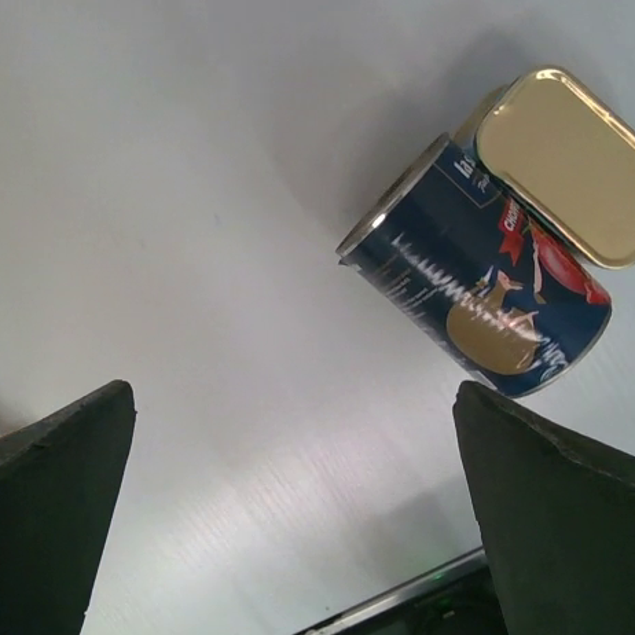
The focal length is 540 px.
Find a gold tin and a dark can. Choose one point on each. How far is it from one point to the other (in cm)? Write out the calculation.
Gold tin: at (550, 140), depth: about 23.3 cm
Dark can: at (450, 246), depth: about 22.4 cm
Difference across the image: about 6.7 cm
Depth difference = 23.3 - 22.4 = 0.9 cm
Distance = sqrt(difference across the image^2 + depth difference^2) = sqrt(6.7^2 + 0.9^2) = 6.8 cm
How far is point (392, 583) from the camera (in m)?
0.341
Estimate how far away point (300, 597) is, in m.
0.349
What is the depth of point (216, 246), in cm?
30.5
